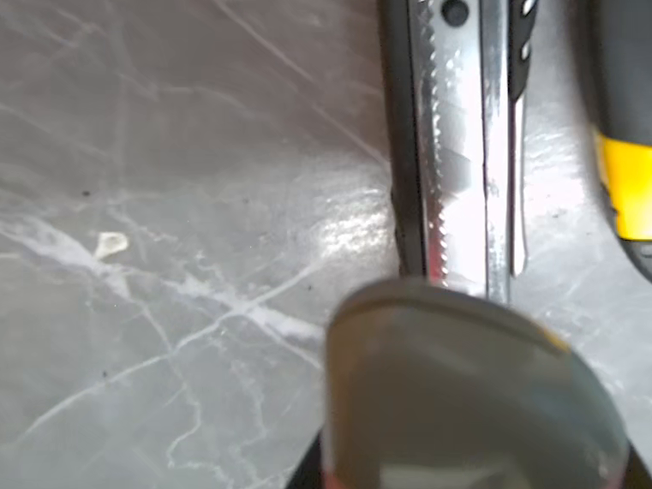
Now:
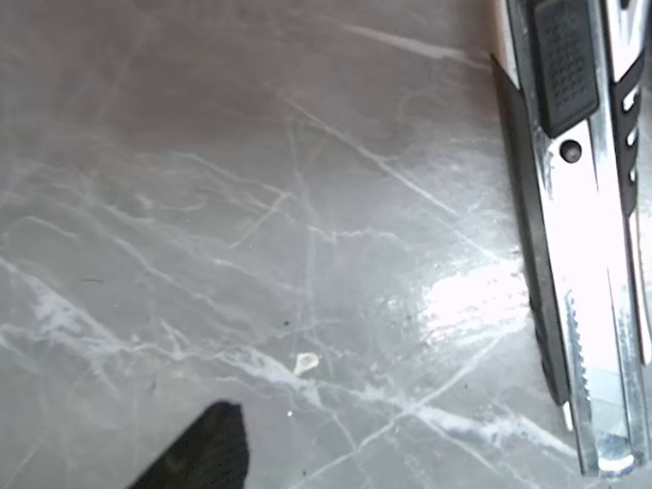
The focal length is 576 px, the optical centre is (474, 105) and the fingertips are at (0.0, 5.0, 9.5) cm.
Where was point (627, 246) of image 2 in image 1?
[510, 137]
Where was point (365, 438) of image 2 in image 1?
[183, 339]
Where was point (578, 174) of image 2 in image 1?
[460, 42]
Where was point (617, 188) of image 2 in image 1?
[505, 66]
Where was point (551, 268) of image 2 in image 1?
[417, 151]
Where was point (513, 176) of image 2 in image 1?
[383, 36]
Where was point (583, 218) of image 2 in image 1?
[462, 98]
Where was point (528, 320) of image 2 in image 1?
[388, 217]
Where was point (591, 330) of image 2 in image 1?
[458, 231]
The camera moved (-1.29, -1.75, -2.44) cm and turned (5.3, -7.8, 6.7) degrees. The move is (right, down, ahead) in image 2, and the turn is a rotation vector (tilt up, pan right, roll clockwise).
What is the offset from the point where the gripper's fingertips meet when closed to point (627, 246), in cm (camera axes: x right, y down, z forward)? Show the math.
In image 1: (510, 137)
Lens distortion: small, but non-square pixels can throw off triangulation
Depth ~ 14.2 cm
Right of the camera ~ 3.8 cm
Down from the camera ~ 3.3 cm
From the fingertips = (right, down, depth) - fingertips = (3.8, 3.3, 14.2) - (0.0, 5.0, 9.5) = (3.8, -1.7, 4.7) cm
Would the fingertips close on that exact spot? no
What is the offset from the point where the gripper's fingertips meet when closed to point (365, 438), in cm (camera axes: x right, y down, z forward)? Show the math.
In image 1: (183, 339)
Lens distortion: small
Corrected for the turn = (183, 339) rotated by (-5.3, 7.8, -6.7) degrees = (296, 417)
Parallax in x = 296 - 365 = -69 px
Pixels from centre = 296 - 474 = -178 px
Depth = (focal length * move right - pixels from centre * move ahead) / parallax = (576 * (-1.29) - (-178) * (-2.44)) / (-69) = (-743.04 - 434.32) / (-69) = -1177.36 / (-69) = 17.1 cm
Right of the camera ~ -3.2 cm
Down from the camera ~ 9.3 cm
From the fingertips = (right, down, depth) - fingertips = (-3.2, 9.3, 17.1) - (0.0, 5.0, 9.5) = (-3.2, 4.3, 7.6) cm
Would the fingertips close on that exact spot? no
